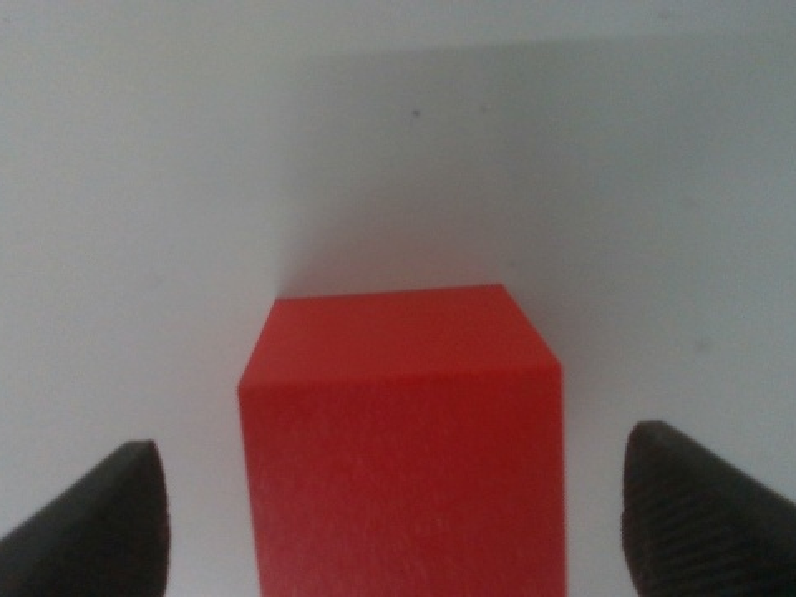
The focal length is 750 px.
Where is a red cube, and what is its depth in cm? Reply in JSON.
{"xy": [402, 433], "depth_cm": 11.0}
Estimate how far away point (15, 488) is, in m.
0.175
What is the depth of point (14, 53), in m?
0.155
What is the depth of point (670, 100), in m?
0.155
